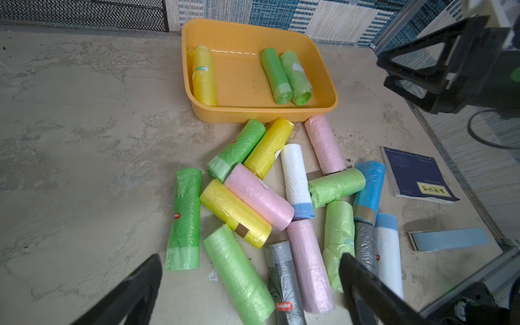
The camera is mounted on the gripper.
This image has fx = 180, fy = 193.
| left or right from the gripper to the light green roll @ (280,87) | right |
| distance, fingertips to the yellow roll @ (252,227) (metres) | 0.21 |
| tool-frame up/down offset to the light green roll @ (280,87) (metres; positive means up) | +0.03 |
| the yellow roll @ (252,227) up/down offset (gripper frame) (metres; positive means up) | -0.14 |
